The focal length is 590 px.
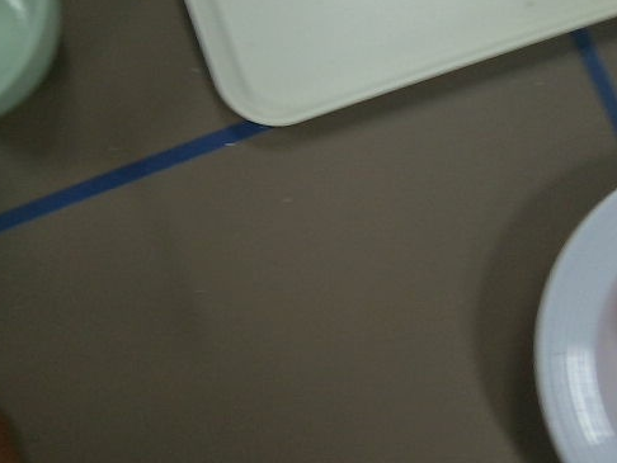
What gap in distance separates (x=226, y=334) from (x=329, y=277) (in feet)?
0.226

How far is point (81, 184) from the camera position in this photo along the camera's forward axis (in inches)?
13.86

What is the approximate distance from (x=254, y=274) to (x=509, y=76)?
0.614 ft

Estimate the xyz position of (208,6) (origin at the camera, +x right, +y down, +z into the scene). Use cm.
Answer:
(-6.0, -13.5, 35.3)

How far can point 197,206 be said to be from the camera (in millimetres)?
347

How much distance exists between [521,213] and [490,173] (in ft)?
0.094

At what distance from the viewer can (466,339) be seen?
0.337 meters

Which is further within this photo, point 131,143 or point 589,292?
point 131,143

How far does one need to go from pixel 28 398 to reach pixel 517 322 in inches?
11.34

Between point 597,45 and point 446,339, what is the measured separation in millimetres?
189

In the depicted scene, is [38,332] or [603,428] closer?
[603,428]

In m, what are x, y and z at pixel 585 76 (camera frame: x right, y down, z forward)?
(0.158, -0.088, 0.340)

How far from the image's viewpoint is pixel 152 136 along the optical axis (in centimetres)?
35.1

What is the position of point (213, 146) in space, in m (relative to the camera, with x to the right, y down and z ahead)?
(-0.056, -0.051, 0.349)

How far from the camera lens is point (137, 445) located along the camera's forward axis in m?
0.334

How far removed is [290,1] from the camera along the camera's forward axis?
35.1 centimetres

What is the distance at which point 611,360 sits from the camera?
33.0cm

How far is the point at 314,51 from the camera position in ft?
1.147

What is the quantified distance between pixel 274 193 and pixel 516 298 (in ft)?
0.493

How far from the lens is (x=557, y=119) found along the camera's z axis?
34.0 cm
